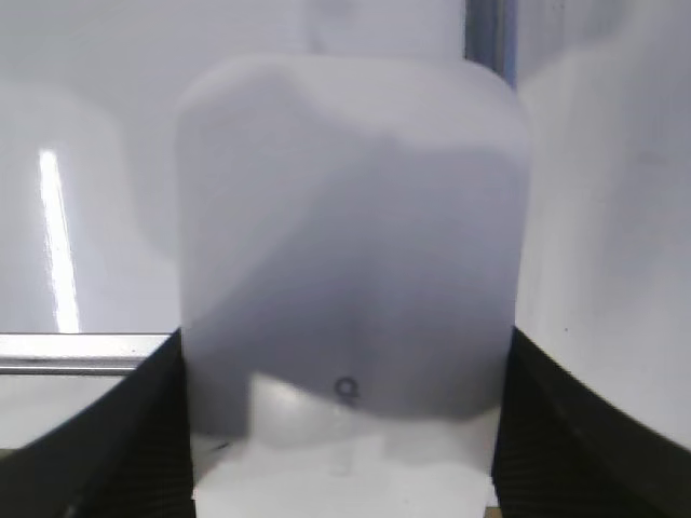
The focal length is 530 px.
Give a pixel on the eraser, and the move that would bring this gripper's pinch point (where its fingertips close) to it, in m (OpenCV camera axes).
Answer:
(346, 248), offset (0.001, -0.024, -0.026)

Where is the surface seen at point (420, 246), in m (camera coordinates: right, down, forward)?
(0.013, 0.001, 0.096)

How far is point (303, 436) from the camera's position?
10.5 centimetres

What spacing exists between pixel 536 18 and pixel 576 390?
6.08 inches

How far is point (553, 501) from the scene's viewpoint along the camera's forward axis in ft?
0.26

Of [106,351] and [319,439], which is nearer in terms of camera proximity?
[319,439]

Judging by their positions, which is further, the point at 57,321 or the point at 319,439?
the point at 57,321

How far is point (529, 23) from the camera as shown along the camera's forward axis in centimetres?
19.6

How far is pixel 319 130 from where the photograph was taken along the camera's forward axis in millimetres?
91

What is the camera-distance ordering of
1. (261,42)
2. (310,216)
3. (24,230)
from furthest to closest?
(24,230) > (261,42) > (310,216)

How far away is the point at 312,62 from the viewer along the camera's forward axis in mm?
90

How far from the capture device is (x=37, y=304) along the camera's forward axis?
234 mm

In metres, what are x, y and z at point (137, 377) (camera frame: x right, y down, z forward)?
(-0.036, 0.023, 0.090)

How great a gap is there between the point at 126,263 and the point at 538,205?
17.2 cm

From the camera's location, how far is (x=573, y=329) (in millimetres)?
222

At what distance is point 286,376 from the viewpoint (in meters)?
0.10

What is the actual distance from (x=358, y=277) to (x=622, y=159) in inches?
6.09

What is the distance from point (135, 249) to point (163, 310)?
1.12 inches
